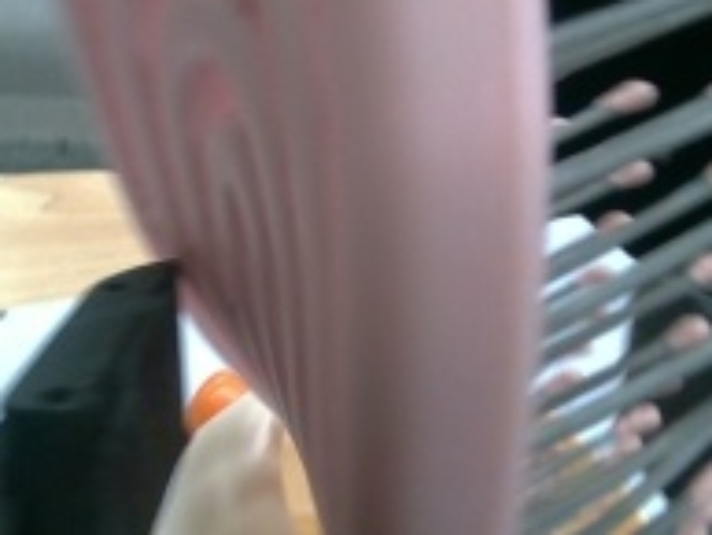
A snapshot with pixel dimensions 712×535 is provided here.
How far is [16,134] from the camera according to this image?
156.5 centimetres

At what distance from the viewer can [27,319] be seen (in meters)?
0.27

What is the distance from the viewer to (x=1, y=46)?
70.77 inches

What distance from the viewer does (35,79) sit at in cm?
174.7

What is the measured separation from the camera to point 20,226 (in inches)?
13.02

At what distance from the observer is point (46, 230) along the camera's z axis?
0.34 meters

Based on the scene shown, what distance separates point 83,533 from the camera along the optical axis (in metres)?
0.07

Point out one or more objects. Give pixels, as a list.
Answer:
- brush (337, 237)

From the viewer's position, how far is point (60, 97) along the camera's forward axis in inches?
68.06
